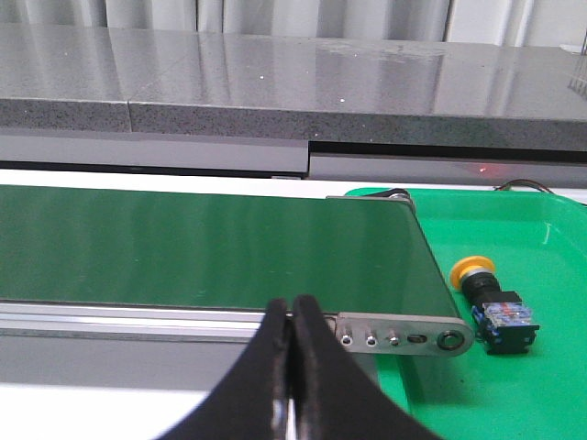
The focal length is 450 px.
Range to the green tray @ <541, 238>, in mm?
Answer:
496
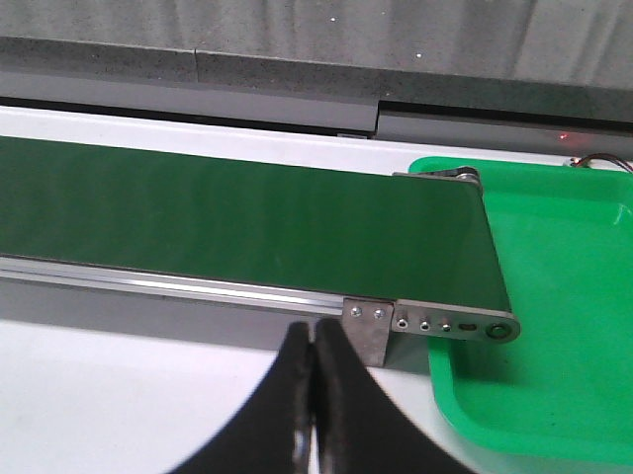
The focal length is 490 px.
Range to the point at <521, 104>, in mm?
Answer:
572
